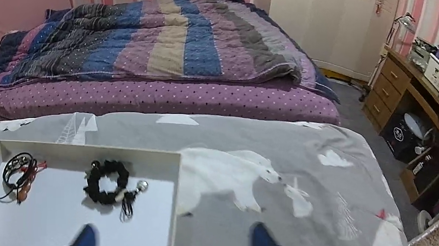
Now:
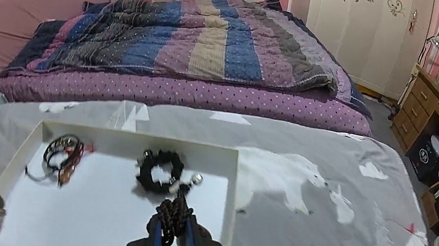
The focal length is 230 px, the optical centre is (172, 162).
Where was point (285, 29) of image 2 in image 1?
[247, 21]
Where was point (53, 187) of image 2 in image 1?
[13, 204]
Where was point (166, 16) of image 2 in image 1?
[126, 18]
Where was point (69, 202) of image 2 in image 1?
[27, 218]
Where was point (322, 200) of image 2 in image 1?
[276, 195]
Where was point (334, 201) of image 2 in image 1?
[290, 196]
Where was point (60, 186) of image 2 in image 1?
[19, 203]
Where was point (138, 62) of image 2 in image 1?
[98, 67]
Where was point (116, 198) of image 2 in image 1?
[68, 211]
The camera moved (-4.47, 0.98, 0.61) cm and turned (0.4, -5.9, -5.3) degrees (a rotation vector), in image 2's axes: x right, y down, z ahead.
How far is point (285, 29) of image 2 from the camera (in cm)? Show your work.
Match in image 1: (247, 21)
Lens distortion: too large to triangulate
Depth ≈ 135.4 cm
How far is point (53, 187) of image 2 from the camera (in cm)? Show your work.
Match in image 1: (13, 204)
Lens distortion: too large to triangulate
Depth ≈ 30.8 cm
